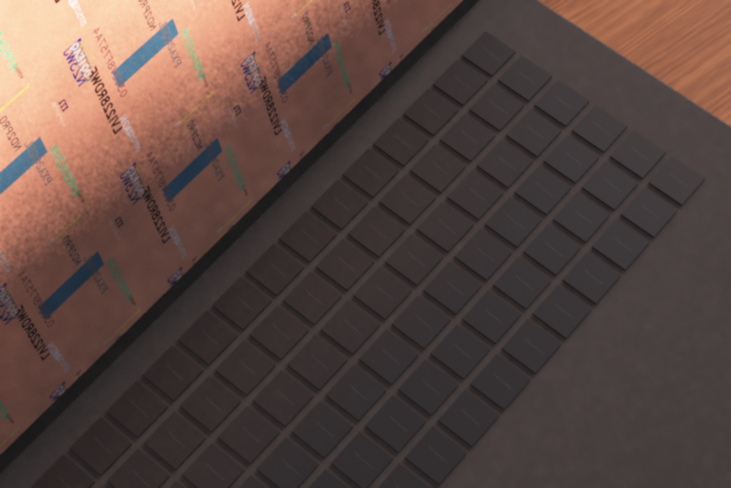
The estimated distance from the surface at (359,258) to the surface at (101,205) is 113 millimeters.
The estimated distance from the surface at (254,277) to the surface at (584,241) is 129 millimeters.
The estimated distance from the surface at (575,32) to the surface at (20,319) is 267 millimeters.
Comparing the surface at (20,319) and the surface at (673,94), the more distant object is the surface at (673,94).
